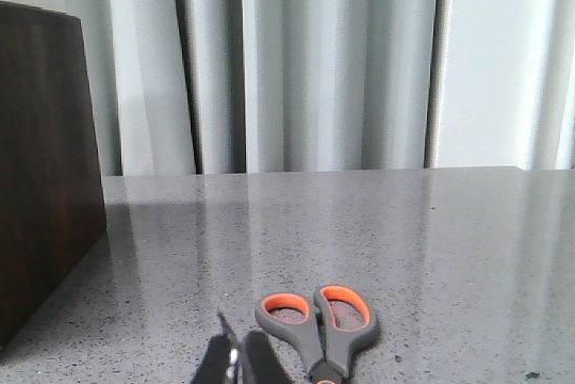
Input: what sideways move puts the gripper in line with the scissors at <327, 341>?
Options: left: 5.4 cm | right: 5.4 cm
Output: right: 5.4 cm
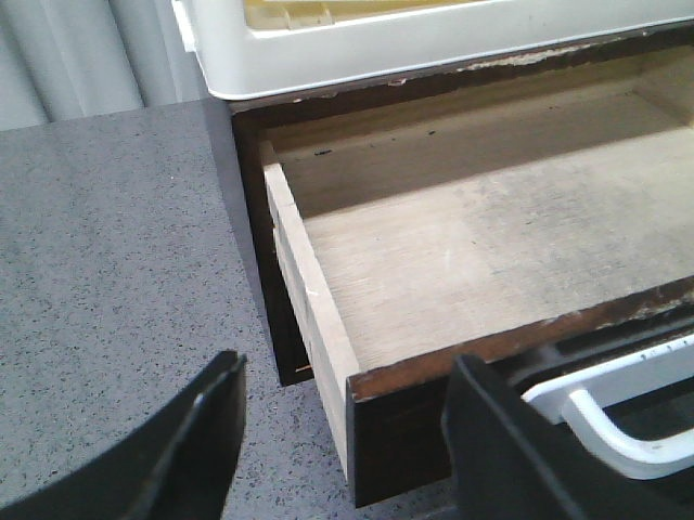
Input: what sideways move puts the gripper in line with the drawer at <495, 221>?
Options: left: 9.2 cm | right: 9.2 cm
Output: right: 9.2 cm
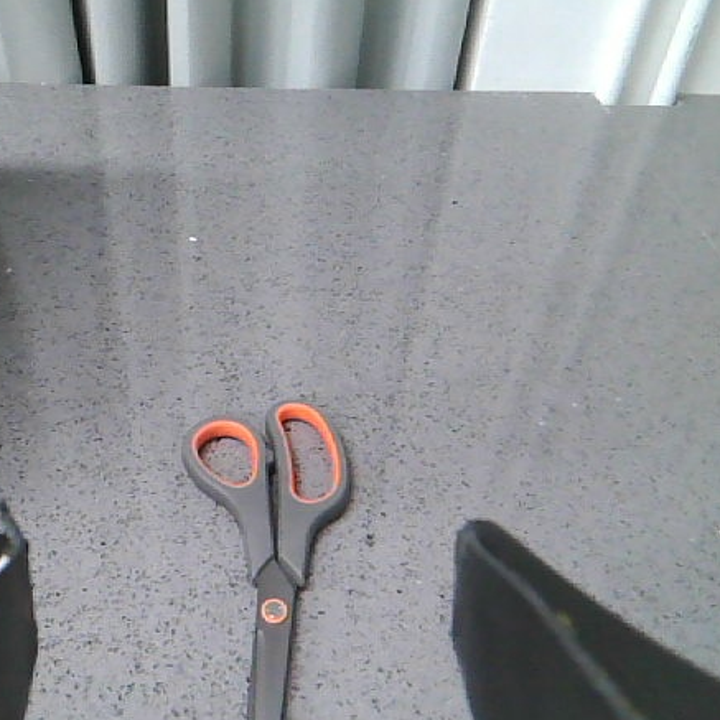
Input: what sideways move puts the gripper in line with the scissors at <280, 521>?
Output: right: 1.8 cm
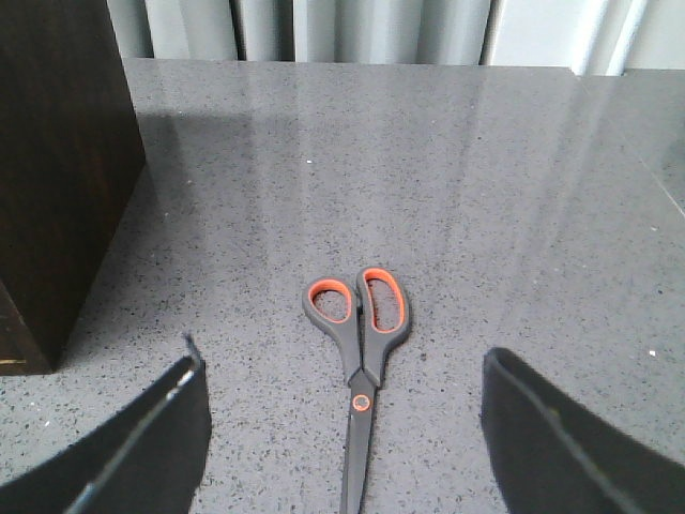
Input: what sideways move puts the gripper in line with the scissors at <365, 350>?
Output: right: 1.5 cm
